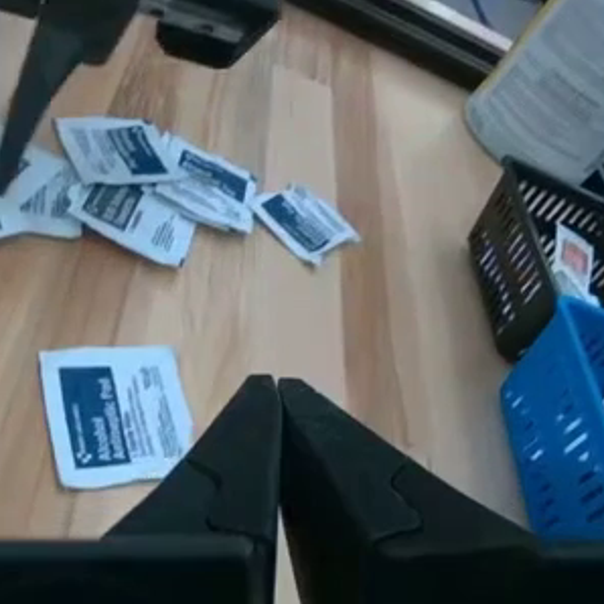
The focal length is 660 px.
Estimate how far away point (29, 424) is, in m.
0.21
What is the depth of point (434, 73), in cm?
54.3
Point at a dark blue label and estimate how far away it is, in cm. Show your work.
Location: (94, 418)
Edge pixels: (85, 367), (102, 465)
Apparent span = √((102 − 85)² + (465 − 367)²) = 99 px
Physical span ≈ 3.5 cm
Distance from the camera = focal length × physical span ÷ apparent span = 660 × 3.5 ÷ 99 = 23.3 cm
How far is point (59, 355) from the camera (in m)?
0.23
